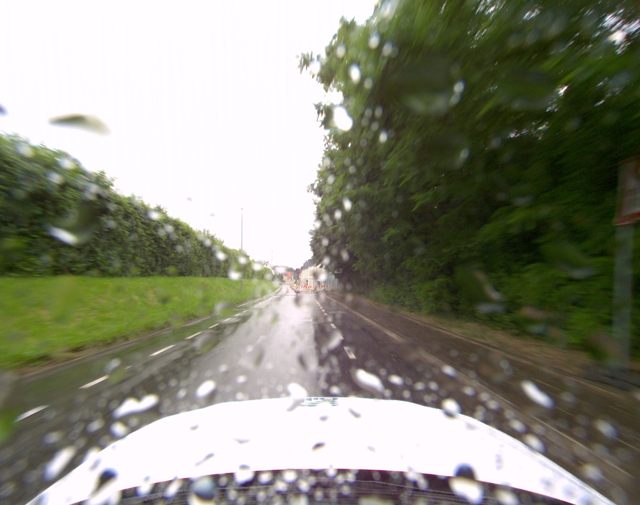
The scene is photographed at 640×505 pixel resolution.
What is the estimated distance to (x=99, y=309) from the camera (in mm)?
8603

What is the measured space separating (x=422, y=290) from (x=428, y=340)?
9.30 ft

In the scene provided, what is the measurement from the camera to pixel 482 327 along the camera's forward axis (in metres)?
8.63

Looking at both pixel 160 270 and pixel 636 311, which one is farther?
pixel 160 270

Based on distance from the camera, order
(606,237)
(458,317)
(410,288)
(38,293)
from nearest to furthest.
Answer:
(606,237) → (38,293) → (458,317) → (410,288)

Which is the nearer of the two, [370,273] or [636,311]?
[636,311]

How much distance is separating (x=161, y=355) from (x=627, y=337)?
8922 millimetres

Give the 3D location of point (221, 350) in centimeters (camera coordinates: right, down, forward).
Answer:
(-226, 219, 683)

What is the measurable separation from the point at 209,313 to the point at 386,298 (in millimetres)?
8535

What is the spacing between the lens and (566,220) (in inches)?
231

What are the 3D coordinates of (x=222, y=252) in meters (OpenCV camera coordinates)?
(-10.22, 0.11, 32.25)

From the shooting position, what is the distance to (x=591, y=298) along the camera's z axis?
5.54 m

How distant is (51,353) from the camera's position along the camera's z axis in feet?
18.2

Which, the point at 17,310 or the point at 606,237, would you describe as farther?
the point at 17,310

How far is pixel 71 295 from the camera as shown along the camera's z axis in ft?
27.4

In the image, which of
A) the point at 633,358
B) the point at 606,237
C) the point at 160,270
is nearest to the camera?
the point at 606,237

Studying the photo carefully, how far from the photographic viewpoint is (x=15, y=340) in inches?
222

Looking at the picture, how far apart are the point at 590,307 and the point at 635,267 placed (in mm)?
1016

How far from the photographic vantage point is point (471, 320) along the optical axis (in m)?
9.41

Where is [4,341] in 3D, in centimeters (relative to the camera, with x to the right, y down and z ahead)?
(-584, 163, 542)

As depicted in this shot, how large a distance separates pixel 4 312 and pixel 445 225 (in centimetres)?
1128

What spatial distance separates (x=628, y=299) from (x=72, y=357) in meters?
10.1

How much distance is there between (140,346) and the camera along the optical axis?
8.60 metres
